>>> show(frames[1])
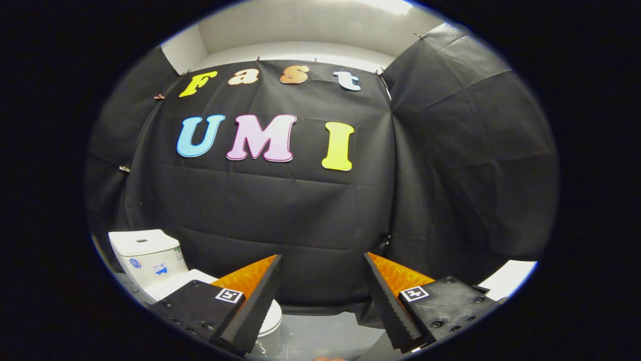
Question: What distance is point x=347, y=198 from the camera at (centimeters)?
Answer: 84.1

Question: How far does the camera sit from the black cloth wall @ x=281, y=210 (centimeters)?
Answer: 77.8

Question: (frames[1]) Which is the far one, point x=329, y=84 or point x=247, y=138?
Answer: point x=329, y=84

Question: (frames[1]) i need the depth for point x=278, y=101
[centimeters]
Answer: 90.3

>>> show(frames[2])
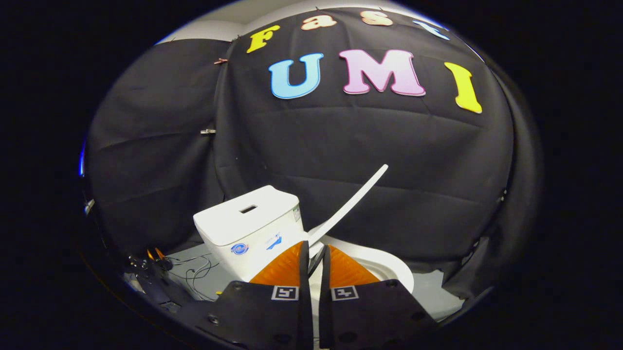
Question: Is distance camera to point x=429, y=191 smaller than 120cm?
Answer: Yes

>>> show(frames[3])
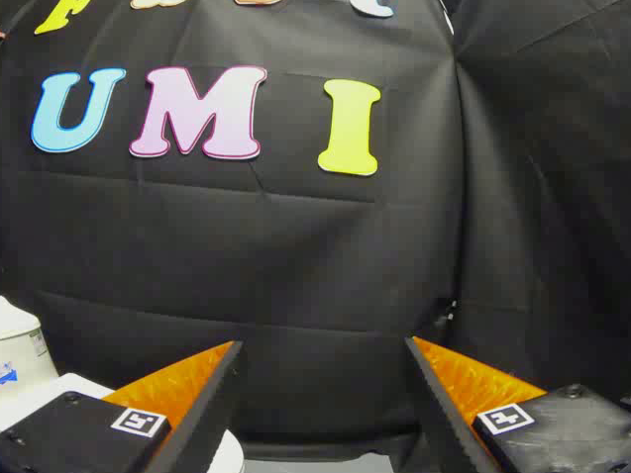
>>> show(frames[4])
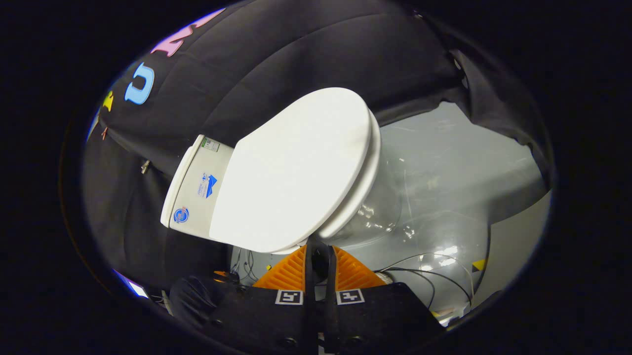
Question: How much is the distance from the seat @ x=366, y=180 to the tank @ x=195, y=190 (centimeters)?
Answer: 48.1

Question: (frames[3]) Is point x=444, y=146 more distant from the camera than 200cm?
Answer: No

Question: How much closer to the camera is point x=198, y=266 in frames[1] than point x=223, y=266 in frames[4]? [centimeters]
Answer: 48.6

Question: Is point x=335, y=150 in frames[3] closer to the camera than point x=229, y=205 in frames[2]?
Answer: No

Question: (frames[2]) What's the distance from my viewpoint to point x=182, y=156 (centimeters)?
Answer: 77.3

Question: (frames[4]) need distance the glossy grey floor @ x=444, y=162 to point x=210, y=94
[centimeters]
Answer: 96.7

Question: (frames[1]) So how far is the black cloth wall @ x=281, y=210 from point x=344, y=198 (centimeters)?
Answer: 32.7

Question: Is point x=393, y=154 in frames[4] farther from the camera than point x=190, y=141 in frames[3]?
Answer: No

